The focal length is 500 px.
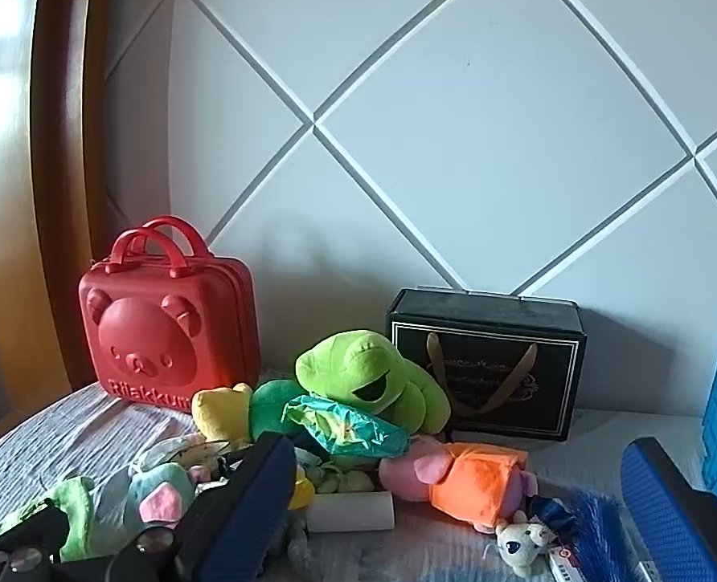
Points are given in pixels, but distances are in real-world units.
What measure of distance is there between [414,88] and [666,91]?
0.383 metres

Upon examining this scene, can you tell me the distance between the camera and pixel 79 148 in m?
0.794

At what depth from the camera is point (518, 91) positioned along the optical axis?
65.8 centimetres

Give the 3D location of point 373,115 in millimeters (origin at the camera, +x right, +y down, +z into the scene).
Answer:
(16, -272, 736)

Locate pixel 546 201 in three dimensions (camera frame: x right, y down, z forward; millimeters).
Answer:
(279, -138, 697)

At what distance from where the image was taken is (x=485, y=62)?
25.97 inches

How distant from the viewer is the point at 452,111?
2.290 feet

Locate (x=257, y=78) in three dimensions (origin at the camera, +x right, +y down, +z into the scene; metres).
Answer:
(-0.182, -0.354, 0.771)

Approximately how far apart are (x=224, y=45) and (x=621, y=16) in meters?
0.645

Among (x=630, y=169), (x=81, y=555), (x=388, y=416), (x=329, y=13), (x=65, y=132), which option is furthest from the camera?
(x=65, y=132)

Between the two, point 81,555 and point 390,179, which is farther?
point 390,179

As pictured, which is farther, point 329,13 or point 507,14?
point 329,13

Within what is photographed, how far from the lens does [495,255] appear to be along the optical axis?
749mm

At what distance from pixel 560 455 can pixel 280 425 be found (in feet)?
1.293

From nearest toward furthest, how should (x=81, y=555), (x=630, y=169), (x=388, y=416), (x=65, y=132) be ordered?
(x=81, y=555) → (x=388, y=416) → (x=630, y=169) → (x=65, y=132)

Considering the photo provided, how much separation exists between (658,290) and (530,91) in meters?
0.374

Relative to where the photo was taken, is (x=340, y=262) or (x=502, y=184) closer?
(x=502, y=184)

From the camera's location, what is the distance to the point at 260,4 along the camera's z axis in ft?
2.386

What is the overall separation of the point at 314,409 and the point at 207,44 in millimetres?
649

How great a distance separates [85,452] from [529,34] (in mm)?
915

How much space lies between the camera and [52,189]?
84.0 cm

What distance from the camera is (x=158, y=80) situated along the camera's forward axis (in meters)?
0.825

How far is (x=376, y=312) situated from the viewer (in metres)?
0.840
